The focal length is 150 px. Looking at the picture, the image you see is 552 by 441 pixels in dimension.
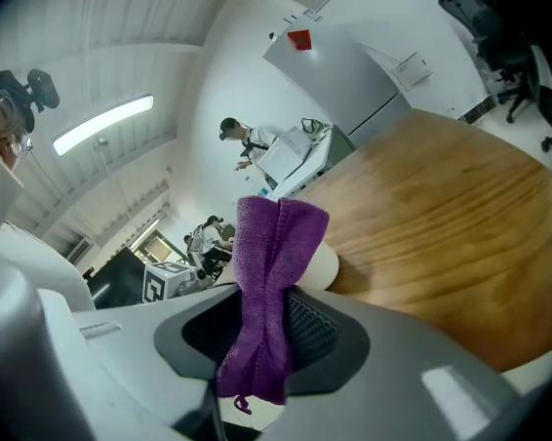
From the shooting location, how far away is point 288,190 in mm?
816

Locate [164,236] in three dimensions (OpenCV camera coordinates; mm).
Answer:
(-3606, 545, 4041)

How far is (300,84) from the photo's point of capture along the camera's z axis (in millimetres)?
819

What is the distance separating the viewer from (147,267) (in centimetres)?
17.9

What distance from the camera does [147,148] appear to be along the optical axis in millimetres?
1993

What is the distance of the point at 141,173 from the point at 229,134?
2631mm

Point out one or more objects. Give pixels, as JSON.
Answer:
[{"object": "cloth", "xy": [269, 282]}, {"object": "mug", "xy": [323, 266]}]

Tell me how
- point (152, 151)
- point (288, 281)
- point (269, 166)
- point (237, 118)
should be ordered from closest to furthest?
point (288, 281), point (269, 166), point (237, 118), point (152, 151)

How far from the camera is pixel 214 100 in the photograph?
1.747 metres

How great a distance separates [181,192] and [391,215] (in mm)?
4491

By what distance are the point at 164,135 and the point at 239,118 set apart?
1.794 meters

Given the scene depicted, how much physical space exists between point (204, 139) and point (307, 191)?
2551 millimetres

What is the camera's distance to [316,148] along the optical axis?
1.080m

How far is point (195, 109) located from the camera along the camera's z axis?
75.84 inches

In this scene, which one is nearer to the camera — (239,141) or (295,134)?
(295,134)

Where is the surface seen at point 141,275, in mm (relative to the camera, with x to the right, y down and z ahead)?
(-1758, 748, 1456)

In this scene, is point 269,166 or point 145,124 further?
point 145,124

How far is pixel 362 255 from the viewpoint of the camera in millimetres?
209
